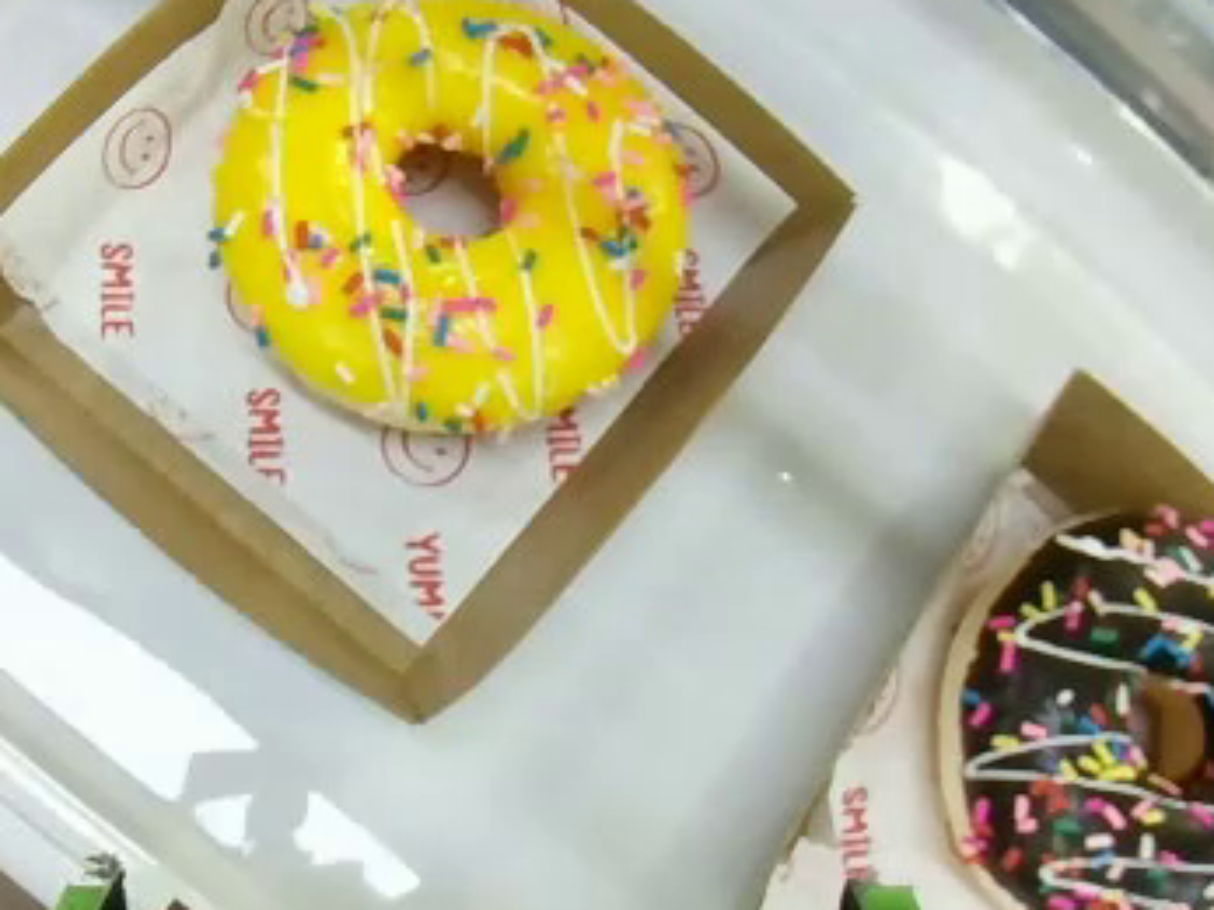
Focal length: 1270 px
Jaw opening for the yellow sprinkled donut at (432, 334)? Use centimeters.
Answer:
That'd be about 8.9 cm.
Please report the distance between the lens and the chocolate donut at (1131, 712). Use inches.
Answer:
Close to 8.9 in.
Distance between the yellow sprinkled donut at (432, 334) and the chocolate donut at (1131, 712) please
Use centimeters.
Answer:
About 15.8 cm, straight-line.
